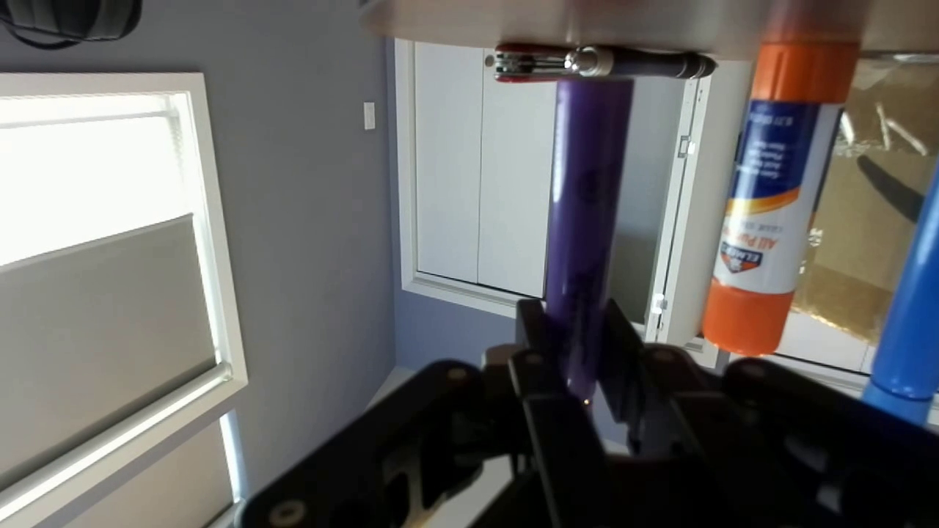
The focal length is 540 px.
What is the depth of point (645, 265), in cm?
228.8
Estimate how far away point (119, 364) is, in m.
1.605
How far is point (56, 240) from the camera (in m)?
1.408
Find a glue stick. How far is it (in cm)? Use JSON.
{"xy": [803, 75], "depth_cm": 16.0}
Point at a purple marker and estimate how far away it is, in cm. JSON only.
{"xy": [595, 101], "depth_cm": 11.7}
